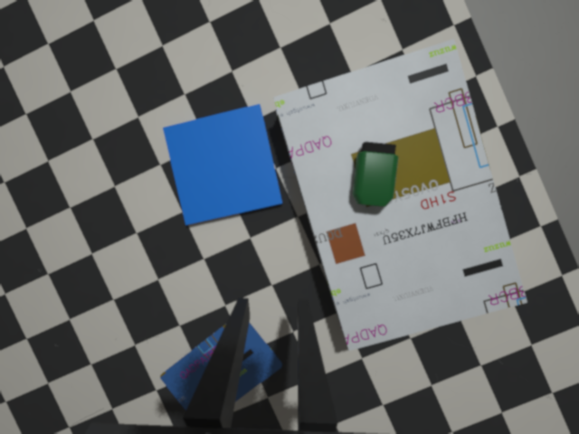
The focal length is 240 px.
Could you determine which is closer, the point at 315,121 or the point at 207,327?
the point at 315,121

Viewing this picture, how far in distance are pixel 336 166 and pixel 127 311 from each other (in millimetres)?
198

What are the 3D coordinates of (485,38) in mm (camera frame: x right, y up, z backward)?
(837, 764, -1025)

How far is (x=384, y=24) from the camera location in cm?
17.8

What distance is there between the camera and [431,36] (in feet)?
0.58

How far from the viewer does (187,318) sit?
191 millimetres

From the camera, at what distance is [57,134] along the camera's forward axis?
19.0 centimetres

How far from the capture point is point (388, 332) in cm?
16.3

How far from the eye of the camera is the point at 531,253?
7.10 inches

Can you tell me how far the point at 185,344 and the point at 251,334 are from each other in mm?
54

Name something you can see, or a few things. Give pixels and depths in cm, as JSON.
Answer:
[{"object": "plug", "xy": [375, 174], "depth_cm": 14.9}, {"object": "tile", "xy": [223, 165], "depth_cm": 18.1}, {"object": "book", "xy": [431, 212], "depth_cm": 15.9}, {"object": "card", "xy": [198, 357], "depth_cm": 19.1}]

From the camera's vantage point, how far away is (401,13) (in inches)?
6.98

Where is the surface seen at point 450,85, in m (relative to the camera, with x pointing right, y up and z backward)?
(0.104, 0.085, -0.156)

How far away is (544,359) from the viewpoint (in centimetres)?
18.3

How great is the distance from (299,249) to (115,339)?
6.56 inches

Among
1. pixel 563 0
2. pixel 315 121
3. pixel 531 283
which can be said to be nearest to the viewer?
pixel 315 121

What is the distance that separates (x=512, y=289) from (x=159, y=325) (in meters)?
0.26

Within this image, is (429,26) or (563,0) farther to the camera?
(563,0)
